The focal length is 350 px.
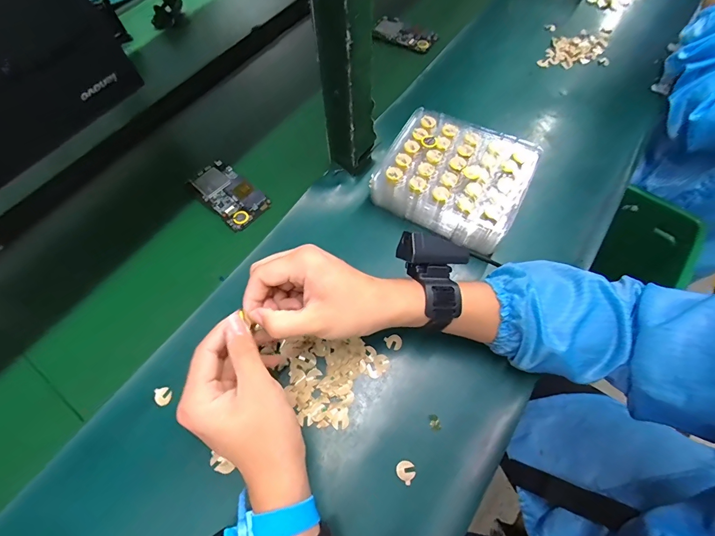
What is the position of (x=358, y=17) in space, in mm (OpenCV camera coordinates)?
(1, -226, 321)

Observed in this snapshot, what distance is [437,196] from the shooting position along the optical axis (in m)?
0.42

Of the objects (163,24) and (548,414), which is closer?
(548,414)

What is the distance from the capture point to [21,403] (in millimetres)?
454

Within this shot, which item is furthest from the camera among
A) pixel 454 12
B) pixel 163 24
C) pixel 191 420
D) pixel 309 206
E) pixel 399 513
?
pixel 454 12

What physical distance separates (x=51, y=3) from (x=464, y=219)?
0.54 metres

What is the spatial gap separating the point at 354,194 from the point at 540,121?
0.32 meters

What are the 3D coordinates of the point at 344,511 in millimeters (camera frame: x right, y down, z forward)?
(-12, 224, 325)

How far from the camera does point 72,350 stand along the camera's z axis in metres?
0.51

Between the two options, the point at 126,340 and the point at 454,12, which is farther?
the point at 454,12

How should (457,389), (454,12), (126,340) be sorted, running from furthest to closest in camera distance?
(454,12) > (126,340) > (457,389)

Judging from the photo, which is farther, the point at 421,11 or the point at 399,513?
the point at 421,11

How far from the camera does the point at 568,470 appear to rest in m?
0.47

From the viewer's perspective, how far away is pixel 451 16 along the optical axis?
2.650ft

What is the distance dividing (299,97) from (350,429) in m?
0.53

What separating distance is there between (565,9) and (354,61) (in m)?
0.69

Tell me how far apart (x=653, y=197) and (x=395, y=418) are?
637 millimetres

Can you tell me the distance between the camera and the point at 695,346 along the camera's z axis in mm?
270

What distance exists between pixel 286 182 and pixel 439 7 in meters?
0.58

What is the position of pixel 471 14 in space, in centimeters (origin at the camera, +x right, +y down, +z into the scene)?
(24.3, -54.3, 76.2)

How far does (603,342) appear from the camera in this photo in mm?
329

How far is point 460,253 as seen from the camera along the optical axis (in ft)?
1.17

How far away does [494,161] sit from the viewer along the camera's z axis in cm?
44.4
